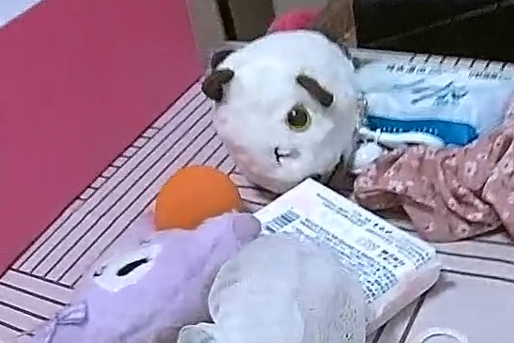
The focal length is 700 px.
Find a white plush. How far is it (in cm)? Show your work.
Pixel: (287, 116)
Edges: (265, 36), (310, 177)
Span in pixels = √((310 − 265)² + (177 − 36)²) = 148 px
Real span ≈ 7.1 cm
Depth = focal length × real span / span in pixels = 700 × 7.1 / 148 = 33.6 cm
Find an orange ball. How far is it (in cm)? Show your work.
Pixel: (198, 192)
Edges: (153, 211), (232, 180)
Span in pixels = √((232 − 153)² + (211 − 180)²) = 85 px
Real span ≈ 3.8 cm
Depth = focal length × real span / span in pixels = 700 × 3.8 / 85 = 31.3 cm
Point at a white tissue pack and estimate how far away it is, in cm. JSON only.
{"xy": [397, 269], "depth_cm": 26.3}
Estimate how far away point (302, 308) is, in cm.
20.1
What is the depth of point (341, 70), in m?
0.333
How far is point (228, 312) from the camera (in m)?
0.208
